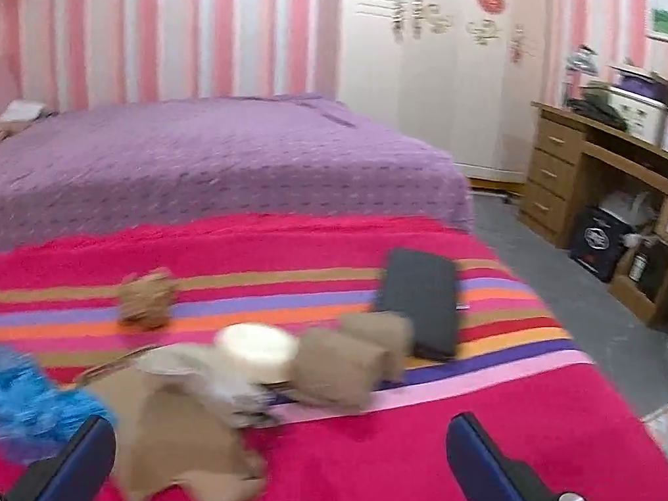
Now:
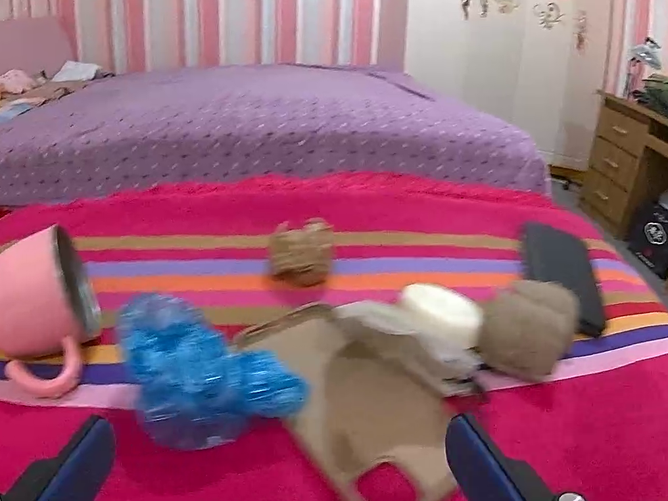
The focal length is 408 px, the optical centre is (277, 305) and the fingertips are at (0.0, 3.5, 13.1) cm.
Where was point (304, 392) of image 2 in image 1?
[112, 423]
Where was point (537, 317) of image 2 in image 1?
[341, 351]
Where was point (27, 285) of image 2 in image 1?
out of view
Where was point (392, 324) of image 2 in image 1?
[182, 366]
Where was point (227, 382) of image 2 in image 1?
[47, 414]
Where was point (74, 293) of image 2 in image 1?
out of view
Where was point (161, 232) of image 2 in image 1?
[44, 285]
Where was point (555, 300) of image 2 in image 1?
[376, 332]
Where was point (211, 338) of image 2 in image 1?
[37, 380]
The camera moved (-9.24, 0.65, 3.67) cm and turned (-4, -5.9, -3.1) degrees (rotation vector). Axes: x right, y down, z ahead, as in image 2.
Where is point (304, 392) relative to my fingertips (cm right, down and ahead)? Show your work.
Match in image 1: (112, 423)
Lens distortion: too large to triangulate
Depth ~ 19.4 cm
Right of the camera = (x - centre x) * depth / focal length = (304 - 277) * 19.4 / 408 = 1.3 cm
Down from the camera = (y - centre y) * depth / focal length = (392 - 305) * 19.4 / 408 = 4.1 cm
Offset = (right, down, depth) - fingertips = (1.3, 4.1, 19.4) - (0.0, 3.5, 13.1) = (1.3, 0.6, 6.3) cm
Between the fingers? no
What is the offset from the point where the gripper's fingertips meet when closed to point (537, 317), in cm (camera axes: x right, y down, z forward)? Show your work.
Match in image 1: (341, 351)
Lens distortion: too large to triangulate
Depth ~ 21.2 cm
Right of the camera ~ 15.8 cm
Down from the camera ~ 0.7 cm
Offset = (right, down, depth) - fingertips = (15.8, 0.7, 21.2) - (0.0, 3.5, 13.1) = (15.8, -2.8, 8.1) cm
Between the fingers? no
